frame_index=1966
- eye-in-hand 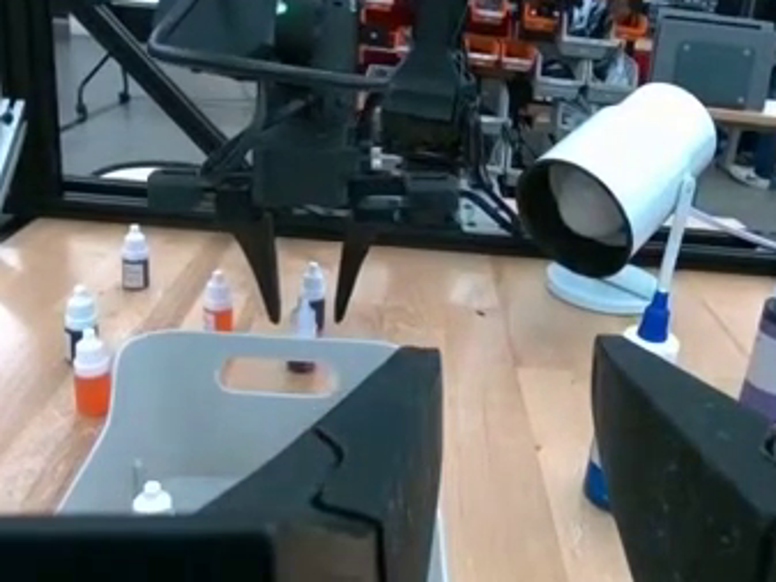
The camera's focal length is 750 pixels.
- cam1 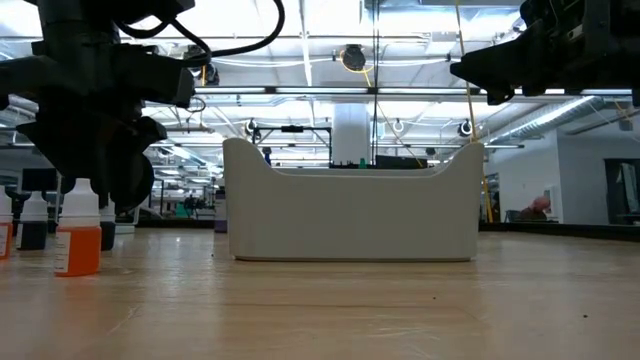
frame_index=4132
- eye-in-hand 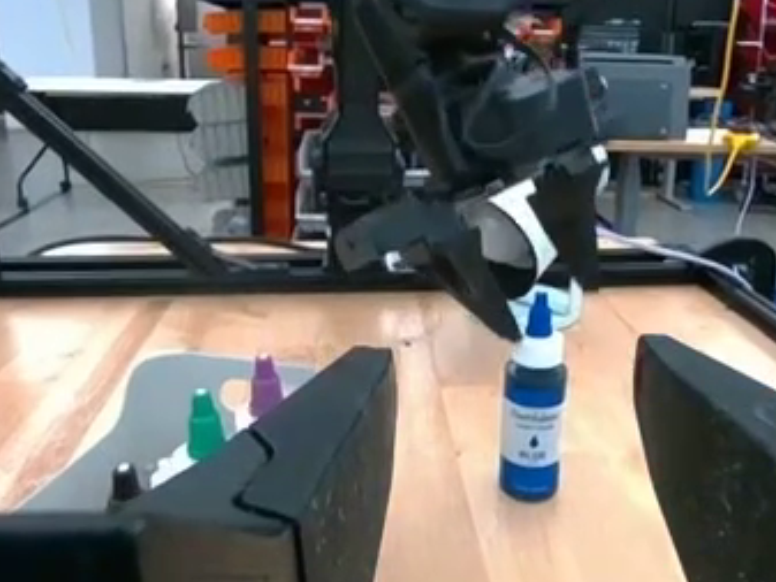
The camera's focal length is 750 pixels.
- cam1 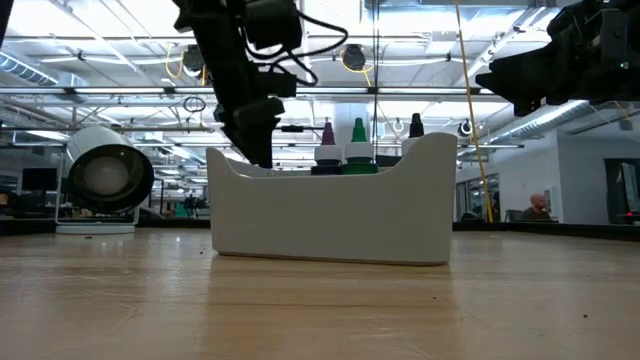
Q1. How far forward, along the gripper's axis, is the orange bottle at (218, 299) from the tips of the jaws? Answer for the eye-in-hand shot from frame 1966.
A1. 0.351 metres

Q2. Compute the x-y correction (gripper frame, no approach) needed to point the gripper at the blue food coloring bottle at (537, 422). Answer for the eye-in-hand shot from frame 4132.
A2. right by 0.036 metres, down by 0.172 metres

